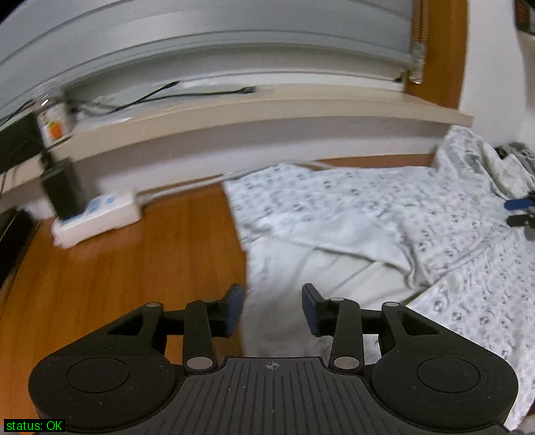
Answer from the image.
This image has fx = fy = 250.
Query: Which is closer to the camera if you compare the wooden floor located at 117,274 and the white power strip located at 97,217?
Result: the wooden floor
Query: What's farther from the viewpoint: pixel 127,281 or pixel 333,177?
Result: pixel 333,177
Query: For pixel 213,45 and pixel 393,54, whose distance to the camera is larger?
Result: pixel 393,54
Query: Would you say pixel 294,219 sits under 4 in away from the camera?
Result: no
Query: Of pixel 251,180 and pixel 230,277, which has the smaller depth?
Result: pixel 230,277
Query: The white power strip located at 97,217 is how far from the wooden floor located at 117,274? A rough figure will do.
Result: 3 in
